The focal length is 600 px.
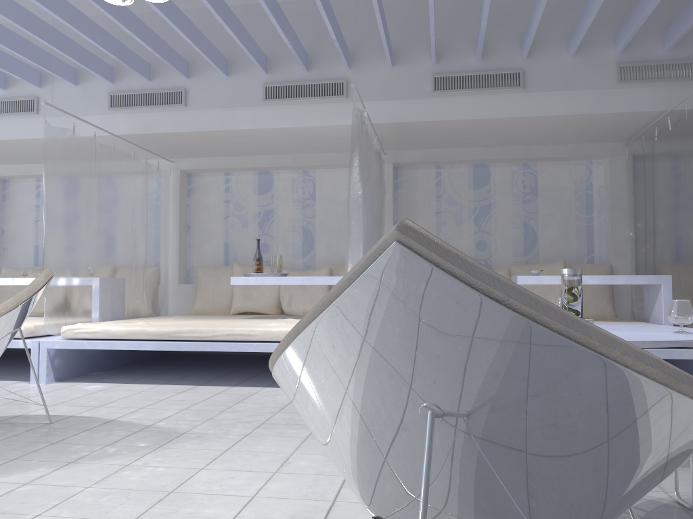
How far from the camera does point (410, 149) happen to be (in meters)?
5.78

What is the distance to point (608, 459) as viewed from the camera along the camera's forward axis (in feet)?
2.98

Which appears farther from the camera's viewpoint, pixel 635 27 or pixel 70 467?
pixel 635 27

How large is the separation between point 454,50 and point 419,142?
97 cm

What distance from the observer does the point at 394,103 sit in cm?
487

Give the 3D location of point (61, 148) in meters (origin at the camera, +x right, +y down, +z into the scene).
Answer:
(-2.08, -0.81, 4.39)

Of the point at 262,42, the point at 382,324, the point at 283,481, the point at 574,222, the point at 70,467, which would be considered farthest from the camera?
the point at 574,222

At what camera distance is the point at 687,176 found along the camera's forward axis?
412cm

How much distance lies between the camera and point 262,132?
515 cm

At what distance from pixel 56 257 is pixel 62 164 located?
688 millimetres

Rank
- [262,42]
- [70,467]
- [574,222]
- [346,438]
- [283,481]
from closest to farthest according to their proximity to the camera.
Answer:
[346,438], [283,481], [70,467], [262,42], [574,222]

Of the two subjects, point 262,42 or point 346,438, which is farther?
point 262,42

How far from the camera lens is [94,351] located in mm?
4704

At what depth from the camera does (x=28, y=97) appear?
17.6 ft

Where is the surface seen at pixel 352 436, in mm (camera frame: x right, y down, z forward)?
(10, 317, 1074)

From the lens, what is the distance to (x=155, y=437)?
2.65m

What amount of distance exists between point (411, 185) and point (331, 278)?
1796 millimetres

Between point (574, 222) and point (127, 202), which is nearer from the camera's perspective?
point (127, 202)

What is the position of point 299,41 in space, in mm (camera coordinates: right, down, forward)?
(-368, -1707, 4694)

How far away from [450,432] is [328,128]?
432 centimetres

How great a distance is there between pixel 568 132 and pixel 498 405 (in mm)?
4799

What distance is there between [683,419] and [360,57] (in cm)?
448

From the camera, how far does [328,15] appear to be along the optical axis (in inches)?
158
